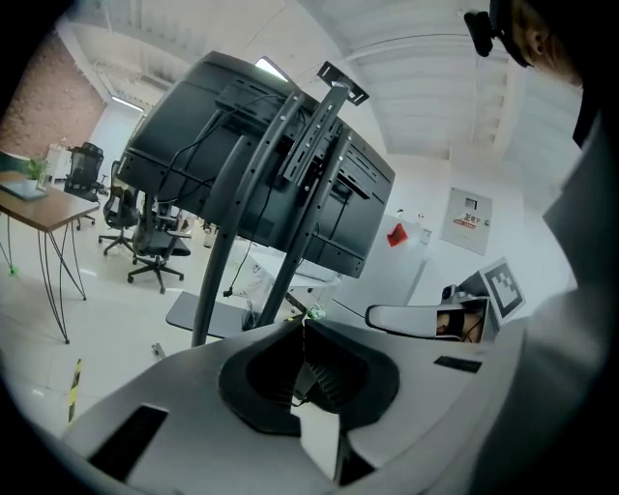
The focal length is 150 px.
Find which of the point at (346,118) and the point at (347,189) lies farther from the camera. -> The point at (346,118).
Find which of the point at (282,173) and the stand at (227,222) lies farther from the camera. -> The point at (282,173).
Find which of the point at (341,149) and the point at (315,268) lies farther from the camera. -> The point at (315,268).
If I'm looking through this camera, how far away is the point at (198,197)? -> 39.4 cm.
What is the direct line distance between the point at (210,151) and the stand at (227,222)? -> 28.3 cm.
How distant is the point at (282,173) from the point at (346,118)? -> 217.4 cm.
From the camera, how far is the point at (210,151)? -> 38.4 cm.
